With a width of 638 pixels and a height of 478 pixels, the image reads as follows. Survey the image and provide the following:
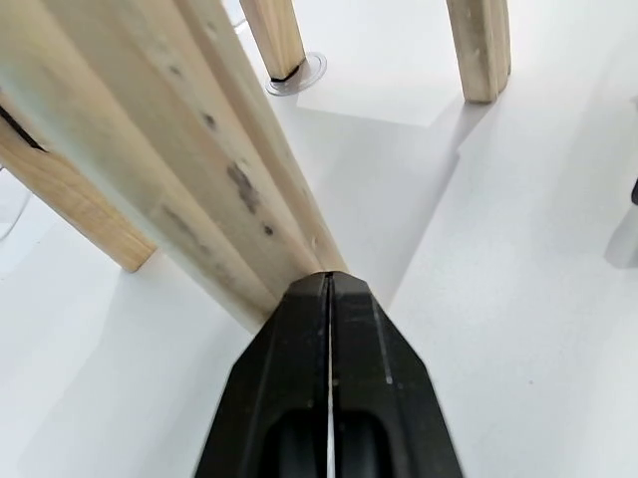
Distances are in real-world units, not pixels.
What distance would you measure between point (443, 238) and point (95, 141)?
13.6cm

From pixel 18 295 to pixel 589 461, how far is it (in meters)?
0.37

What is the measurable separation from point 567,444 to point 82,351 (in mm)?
251

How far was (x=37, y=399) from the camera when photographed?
0.602 ft

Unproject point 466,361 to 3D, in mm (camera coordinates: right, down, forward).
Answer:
(56, 40, 120)

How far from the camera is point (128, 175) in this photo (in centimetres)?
7.0

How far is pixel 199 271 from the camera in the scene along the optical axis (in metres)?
0.09

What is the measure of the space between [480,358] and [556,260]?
53 mm

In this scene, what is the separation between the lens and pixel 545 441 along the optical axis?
10.1 centimetres

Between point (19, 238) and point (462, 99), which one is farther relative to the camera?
point (19, 238)

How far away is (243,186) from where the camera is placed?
3.21 inches

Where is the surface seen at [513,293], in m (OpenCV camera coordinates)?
(0.078, 0.014, 0.126)

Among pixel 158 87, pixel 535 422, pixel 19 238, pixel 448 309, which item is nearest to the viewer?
pixel 158 87

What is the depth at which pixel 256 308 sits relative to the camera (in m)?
0.09

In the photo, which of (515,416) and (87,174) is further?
(515,416)

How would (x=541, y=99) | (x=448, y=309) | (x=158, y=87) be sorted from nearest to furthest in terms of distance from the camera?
(x=158, y=87)
(x=448, y=309)
(x=541, y=99)

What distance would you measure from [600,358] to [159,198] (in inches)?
5.94

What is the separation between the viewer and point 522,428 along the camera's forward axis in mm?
104

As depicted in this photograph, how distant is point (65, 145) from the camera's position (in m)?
0.06

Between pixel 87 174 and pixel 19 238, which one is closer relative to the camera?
pixel 87 174

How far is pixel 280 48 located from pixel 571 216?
24.0 cm

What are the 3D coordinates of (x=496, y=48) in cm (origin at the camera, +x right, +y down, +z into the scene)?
(8.9, -11.0, 15.6)

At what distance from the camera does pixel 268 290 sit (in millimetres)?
93
